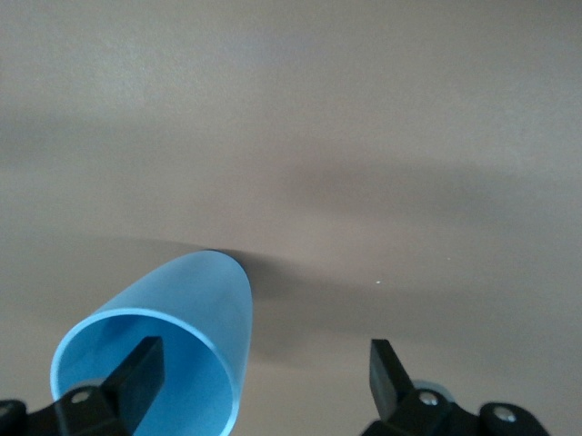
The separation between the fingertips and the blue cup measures 42 mm.
